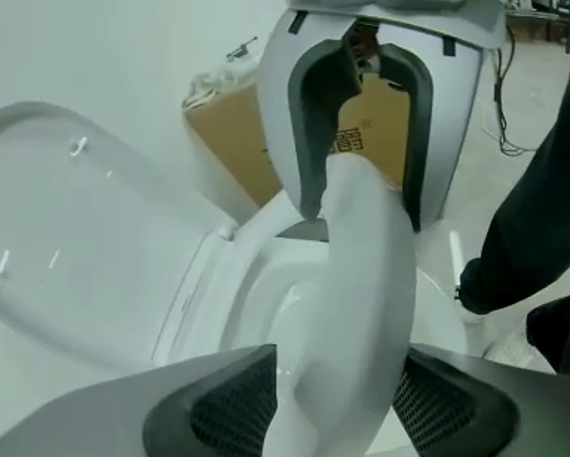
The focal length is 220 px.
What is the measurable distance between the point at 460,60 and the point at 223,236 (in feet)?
1.72

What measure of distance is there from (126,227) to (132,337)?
21.0cm

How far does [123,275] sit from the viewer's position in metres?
0.40

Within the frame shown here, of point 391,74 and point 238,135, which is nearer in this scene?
point 391,74

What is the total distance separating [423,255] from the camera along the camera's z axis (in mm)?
725

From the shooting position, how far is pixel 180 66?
704 millimetres

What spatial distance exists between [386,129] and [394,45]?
0.55 m

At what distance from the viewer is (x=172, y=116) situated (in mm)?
711

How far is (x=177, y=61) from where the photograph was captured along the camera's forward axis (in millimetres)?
691

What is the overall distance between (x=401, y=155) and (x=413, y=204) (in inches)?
23.75

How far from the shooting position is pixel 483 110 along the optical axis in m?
0.95

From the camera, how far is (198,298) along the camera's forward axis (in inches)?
17.91

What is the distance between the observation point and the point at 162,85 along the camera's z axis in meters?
0.66

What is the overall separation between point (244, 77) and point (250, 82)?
0.336 feet

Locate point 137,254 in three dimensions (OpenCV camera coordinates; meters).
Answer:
(-0.292, 0.048, 0.419)

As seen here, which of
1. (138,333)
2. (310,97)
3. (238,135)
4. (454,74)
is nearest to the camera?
(454,74)

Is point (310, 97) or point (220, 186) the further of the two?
point (220, 186)

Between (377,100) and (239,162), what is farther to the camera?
(239,162)

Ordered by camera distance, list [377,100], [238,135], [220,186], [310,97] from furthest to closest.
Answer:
[220,186] > [238,135] > [377,100] > [310,97]

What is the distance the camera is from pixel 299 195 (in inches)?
4.86

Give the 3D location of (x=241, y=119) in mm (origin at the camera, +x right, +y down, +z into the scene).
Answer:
(-146, -342, 682)

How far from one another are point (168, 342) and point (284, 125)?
1.555 feet

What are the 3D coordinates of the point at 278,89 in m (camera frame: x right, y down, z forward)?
(-0.006, -0.072, 0.108)
